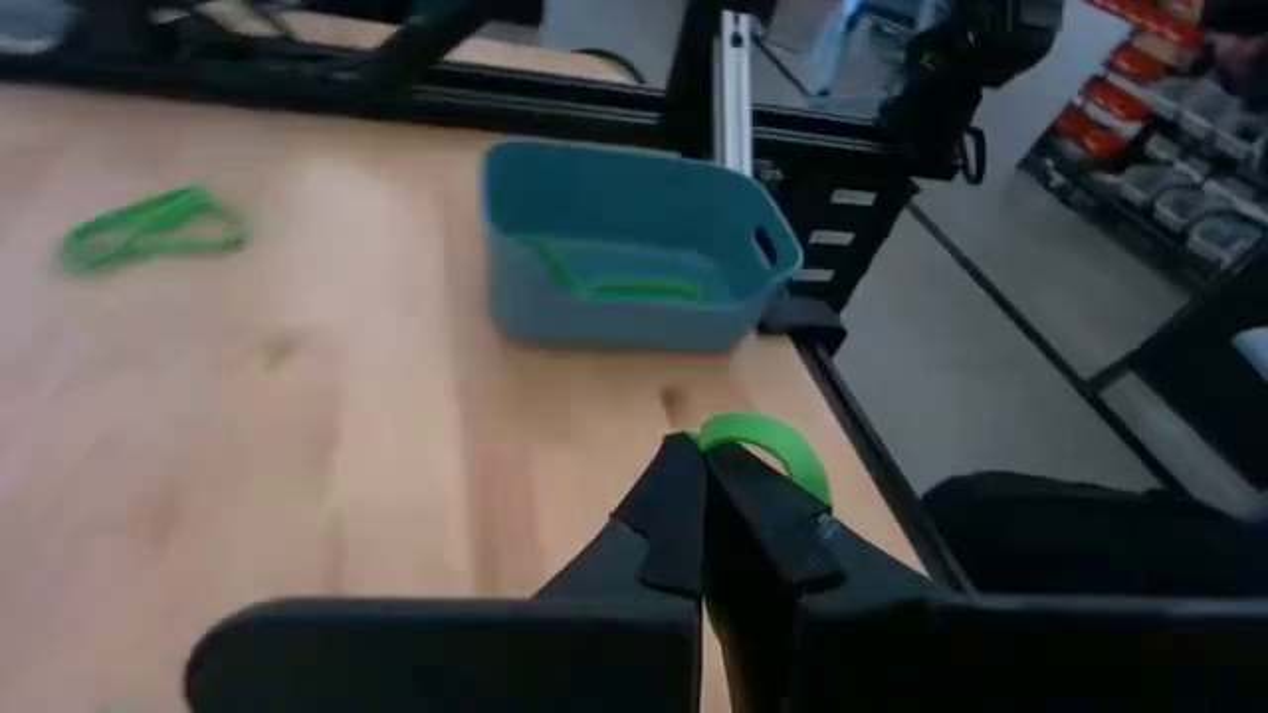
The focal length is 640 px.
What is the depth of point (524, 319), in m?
0.30
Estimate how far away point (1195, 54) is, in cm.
260.3
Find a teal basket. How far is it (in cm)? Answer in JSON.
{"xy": [644, 250], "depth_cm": 37.8}
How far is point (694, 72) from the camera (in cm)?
45.9
